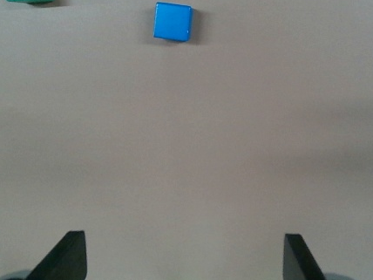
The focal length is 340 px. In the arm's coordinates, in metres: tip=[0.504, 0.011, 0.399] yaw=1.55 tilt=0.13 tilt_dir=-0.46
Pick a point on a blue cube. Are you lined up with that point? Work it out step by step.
Blue cube: pixel (172, 21)
Where the gripper would land: (215, 97)
Gap right in the image ≈ -0.060 m
Gap up in the image ≈ 0.120 m
Image right, in the arm's axes = (cos(yaw), sin(yaw)) = (cos(1.55), sin(1.55)) = (0.021, 1.000)
Image up, in the arm's axes = (-sin(yaw), cos(yaw)) = (-1.000, 0.021)
Move = gap right · image right + gap up · image up = -0.060 · (0.021, 1.000) + 0.120 · (-1.000, 0.021) = (-0.121, -0.057) m
Goal = tip + move = (0.504, 0.011) + (-0.121, -0.057) = (0.383, -0.046) m
Length of the move = √((-0.121)² + (-0.057)²) = 0.134 m
Lined up (within 0.02 m)? 0.134 ≥ 0.02, so no
